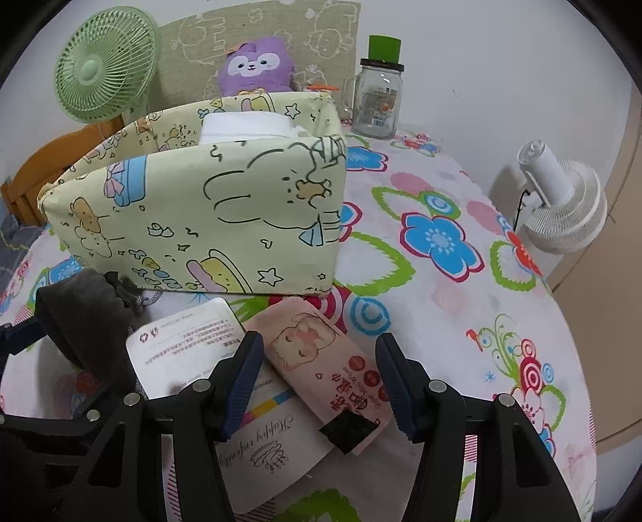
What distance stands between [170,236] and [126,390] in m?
0.089

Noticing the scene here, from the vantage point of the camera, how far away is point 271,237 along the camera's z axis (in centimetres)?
11.1

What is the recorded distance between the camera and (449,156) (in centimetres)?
34.9

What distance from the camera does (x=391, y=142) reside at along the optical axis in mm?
357

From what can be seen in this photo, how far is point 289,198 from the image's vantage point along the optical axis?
3.73 inches

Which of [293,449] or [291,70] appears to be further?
[291,70]

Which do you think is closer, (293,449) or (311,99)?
(293,449)

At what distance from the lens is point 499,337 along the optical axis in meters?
0.136

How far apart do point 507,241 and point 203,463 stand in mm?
295

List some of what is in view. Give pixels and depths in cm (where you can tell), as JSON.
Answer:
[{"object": "fabric box", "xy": [201, 217], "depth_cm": 9.8}, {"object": "desk", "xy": [441, 321], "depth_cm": 14.5}, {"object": "white fan", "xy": [562, 209]}]

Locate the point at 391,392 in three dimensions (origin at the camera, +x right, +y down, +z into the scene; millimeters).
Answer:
(28, 46, 86)

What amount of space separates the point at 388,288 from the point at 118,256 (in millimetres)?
175

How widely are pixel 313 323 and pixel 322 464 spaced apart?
0.077 meters

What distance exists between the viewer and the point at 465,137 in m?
0.463

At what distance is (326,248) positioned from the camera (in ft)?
0.387

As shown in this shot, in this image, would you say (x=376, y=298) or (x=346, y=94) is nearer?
(x=376, y=298)

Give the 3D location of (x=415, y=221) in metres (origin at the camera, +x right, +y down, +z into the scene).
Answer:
(0.089, -0.049, 0.212)

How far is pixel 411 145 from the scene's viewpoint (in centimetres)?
35.7
